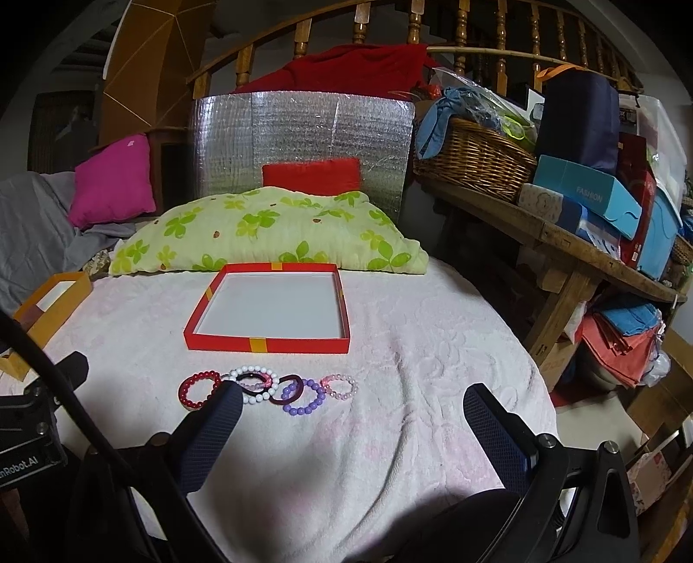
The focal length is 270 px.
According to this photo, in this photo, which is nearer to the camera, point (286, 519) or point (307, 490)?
point (286, 519)

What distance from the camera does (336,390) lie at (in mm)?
348

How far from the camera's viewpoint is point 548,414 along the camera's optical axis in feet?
1.101

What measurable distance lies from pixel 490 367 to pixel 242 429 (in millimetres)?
406

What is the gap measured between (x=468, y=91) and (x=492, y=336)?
698 mm

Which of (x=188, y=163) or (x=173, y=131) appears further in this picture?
(x=188, y=163)

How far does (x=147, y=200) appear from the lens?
702mm

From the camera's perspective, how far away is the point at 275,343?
15.03 inches

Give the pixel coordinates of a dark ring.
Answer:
(288, 390)

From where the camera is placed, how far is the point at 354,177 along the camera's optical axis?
3.426 feet

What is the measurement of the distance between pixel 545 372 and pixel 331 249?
2.857ft

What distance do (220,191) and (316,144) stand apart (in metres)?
0.497

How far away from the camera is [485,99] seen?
0.536m

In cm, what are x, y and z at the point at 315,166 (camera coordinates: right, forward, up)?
(-15.0, 100.6, 58.5)

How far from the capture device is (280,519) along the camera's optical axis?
0.200 metres

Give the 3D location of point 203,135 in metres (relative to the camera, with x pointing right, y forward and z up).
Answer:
(-0.672, 0.893, 0.772)

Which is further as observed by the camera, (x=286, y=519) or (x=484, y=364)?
(x=484, y=364)

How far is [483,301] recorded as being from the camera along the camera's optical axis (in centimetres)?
63.2
